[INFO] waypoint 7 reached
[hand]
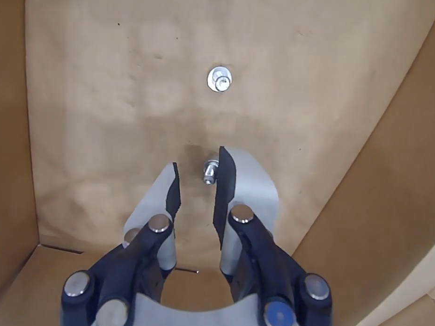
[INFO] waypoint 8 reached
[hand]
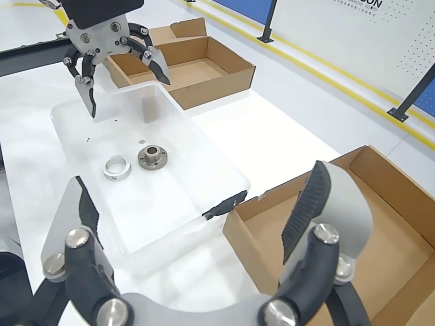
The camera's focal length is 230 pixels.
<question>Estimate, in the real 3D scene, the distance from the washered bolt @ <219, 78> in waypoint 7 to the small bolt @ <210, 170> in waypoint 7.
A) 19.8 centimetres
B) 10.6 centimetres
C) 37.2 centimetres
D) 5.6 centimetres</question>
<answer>D</answer>
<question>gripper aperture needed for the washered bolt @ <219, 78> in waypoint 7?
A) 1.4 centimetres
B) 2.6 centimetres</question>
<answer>A</answer>
